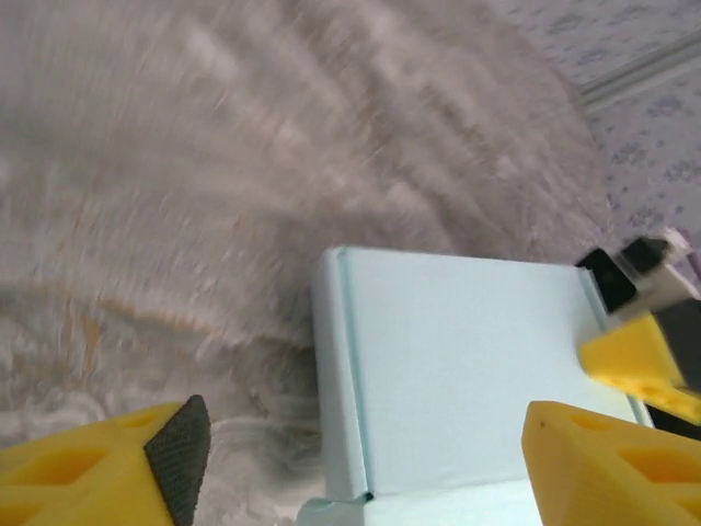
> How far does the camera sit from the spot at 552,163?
21.3 inches
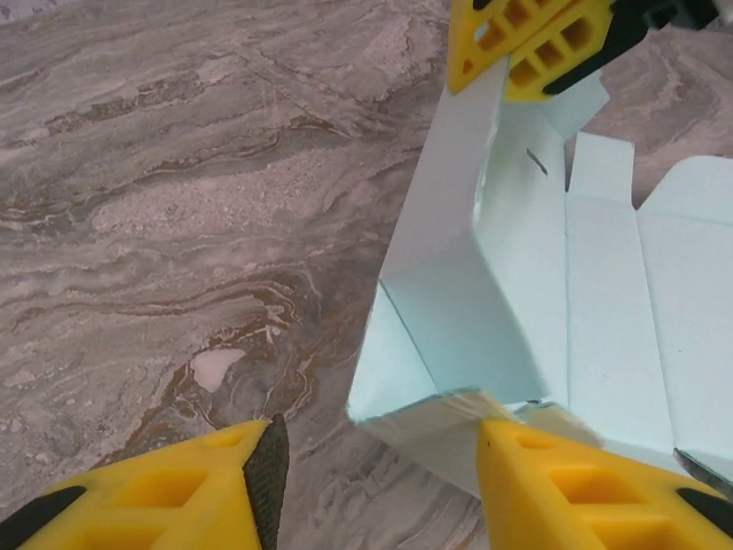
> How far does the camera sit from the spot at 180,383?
7.1 inches
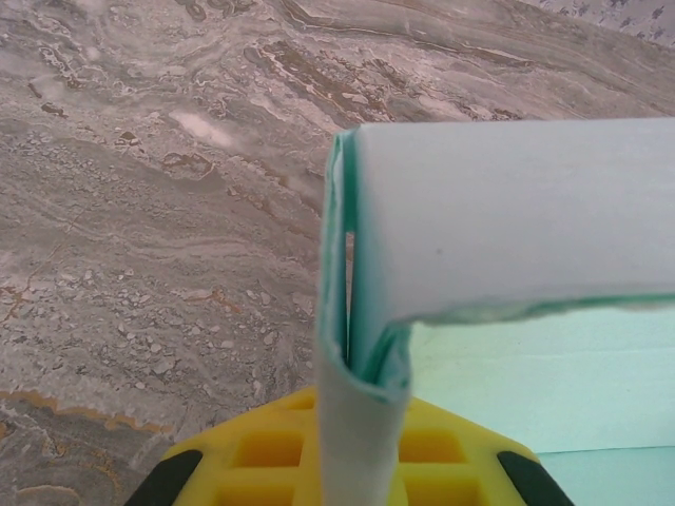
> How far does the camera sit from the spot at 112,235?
6.4 inches
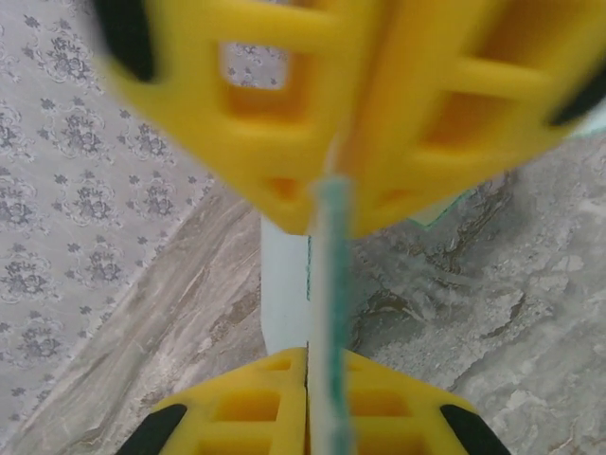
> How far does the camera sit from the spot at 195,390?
2.7 inches
